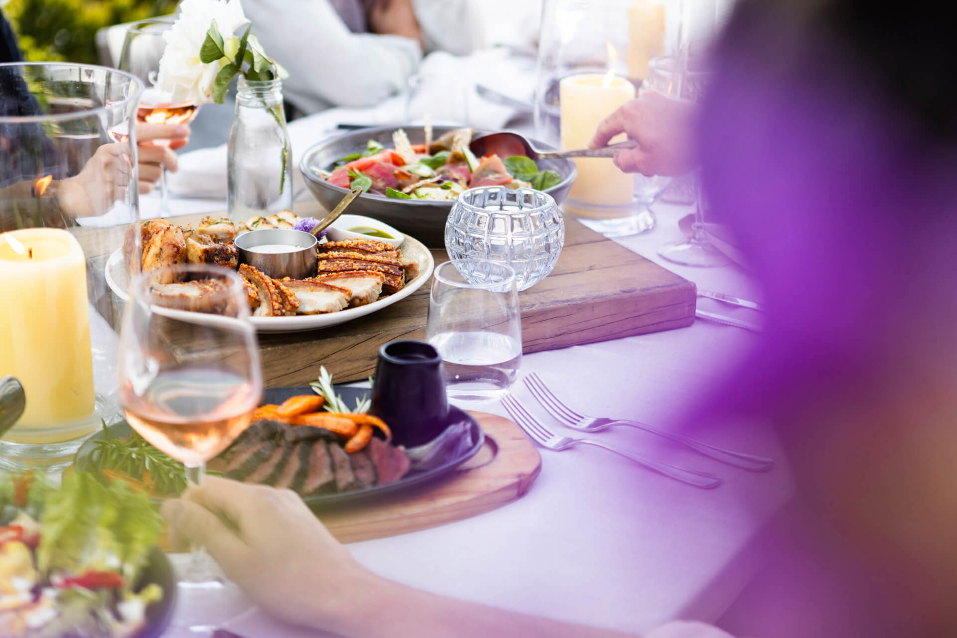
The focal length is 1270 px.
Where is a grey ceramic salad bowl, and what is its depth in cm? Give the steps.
Location: (401, 208)
Edge pixels: (303, 176), (567, 193)
Size in the image = sqrt((567 - 303)**2 + (193 - 176)**2) = 265 px
Physical size ~ 24.1 cm
Depth = focal length * physical size / size in the image = 1270 * 24.1 / 265 = 115.5 cm
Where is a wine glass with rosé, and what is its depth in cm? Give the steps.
Location: (190, 393)
Edge pixels: (184, 264), (207, 631)
Size in the image = sqrt((207 - 184)**2 + (631 - 264)**2) = 368 px
Physical size ~ 21.7 cm
Depth = focal length * physical size / size in the image = 1270 * 21.7 / 368 = 74.9 cm
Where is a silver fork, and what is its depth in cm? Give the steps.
Location: (607, 424)
Edge pixels: (526, 385), (769, 468)
Size in the image = sqrt((769 - 526)**2 + (468 - 385)**2) = 257 px
Physical size ~ 18.5 cm
Depth = focal length * physical size / size in the image = 1270 * 18.5 / 257 = 91.4 cm
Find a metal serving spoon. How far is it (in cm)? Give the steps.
Location: (526, 148)
Edge pixels: (469, 144), (635, 146)
Size in the image = sqrt((635 - 469)**2 + (146 - 144)**2) = 166 px
Physical size ~ 17.0 cm
Depth = focal length * physical size / size in the image = 1270 * 17.0 / 166 = 130.1 cm
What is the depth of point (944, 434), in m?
0.794
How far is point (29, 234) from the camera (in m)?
0.834
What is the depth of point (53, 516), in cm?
73.2
